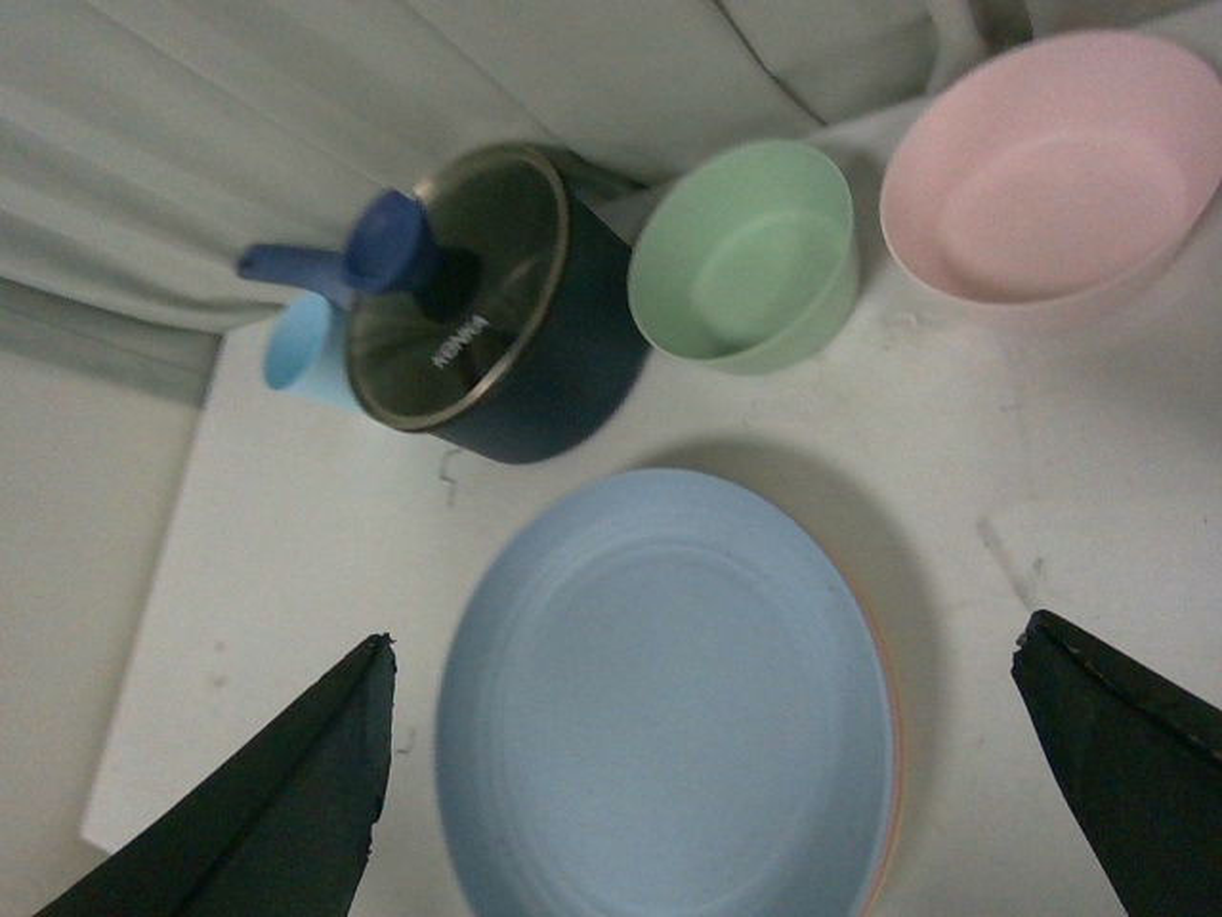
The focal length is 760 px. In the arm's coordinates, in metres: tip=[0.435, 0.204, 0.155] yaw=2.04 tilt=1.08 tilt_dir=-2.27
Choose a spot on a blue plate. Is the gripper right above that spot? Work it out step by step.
Blue plate: at (669, 709)
Where the gripper would land: (1005, 750)
Offset right in the picture ≈ -0.135 m
Offset up in the picture ≈ 0.020 m
Picture right, in the arm's axes = (cos(yaw), sin(yaw)) = (cos(2.04), sin(2.04)) = (-0.452, 0.892)
Picture up, in the arm's axes = (-sin(yaw), cos(yaw)) = (-0.892, -0.452)
Move = offset right × picture right + offset up × picture up = -0.135 × (-0.452, 0.892) + 0.020 × (-0.892, -0.452) = (0.043, -0.129) m
Target = tip + move = (0.435, 0.204) + (0.043, -0.129) = (0.478, 0.075) m
Distance to move = √(0.043² + (-0.129)²) = 0.136 m
Lined up (within 0.02 m)? 0.136 ≥ 0.02, so no
